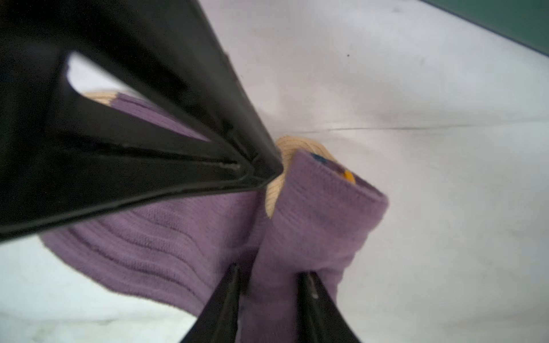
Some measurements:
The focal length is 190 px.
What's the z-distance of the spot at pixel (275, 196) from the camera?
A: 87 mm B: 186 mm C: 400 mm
A
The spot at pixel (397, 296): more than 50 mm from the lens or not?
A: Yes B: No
A
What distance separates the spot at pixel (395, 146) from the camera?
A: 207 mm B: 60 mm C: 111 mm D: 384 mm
C
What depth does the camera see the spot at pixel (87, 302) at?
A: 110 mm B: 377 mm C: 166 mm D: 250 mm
A
